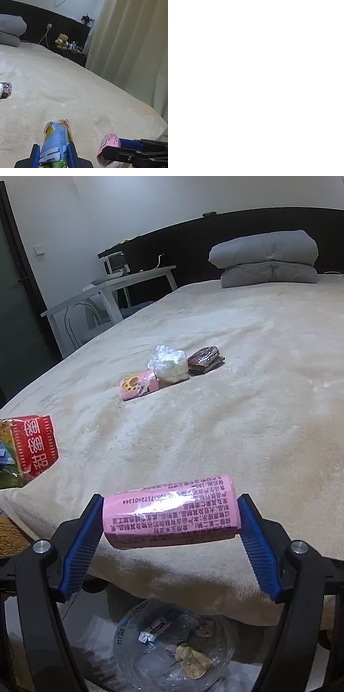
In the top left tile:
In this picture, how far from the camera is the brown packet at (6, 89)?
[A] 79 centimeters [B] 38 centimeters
B
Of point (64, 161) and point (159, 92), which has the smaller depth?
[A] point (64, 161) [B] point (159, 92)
A
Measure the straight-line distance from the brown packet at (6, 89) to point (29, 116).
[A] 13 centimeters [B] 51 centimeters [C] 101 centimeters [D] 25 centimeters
A
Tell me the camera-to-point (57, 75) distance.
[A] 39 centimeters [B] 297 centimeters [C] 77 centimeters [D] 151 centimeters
C
